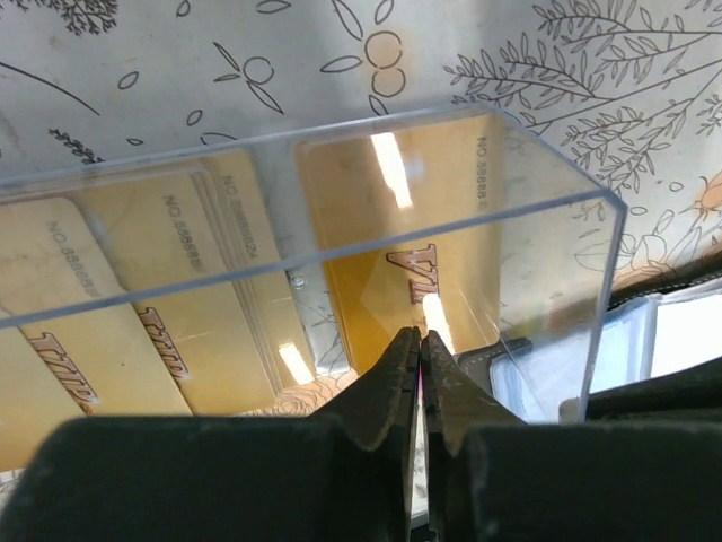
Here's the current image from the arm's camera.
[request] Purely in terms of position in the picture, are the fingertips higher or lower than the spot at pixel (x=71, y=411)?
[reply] Higher.
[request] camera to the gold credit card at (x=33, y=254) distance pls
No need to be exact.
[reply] 118 millimeters.
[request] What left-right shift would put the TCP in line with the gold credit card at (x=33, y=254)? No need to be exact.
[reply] Left 94 millimeters.
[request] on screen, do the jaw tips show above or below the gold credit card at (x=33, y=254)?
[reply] Below.
